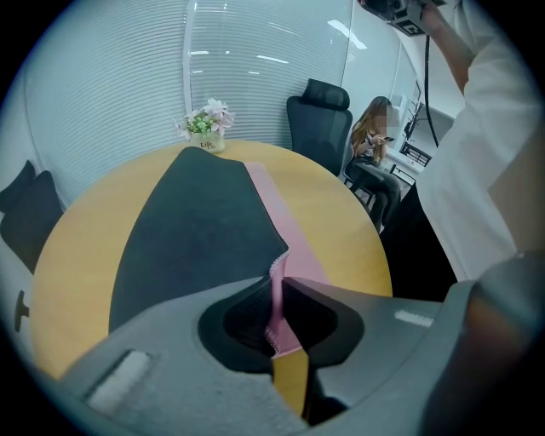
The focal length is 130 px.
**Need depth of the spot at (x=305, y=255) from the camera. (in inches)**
6.0 inches

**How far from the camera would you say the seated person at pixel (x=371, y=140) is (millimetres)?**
780 millimetres

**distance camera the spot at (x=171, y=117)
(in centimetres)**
45.4 centimetres

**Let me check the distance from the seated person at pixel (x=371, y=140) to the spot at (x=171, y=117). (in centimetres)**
133.4 centimetres

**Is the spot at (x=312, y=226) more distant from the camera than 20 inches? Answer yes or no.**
no

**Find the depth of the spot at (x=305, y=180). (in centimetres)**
29.6 centimetres

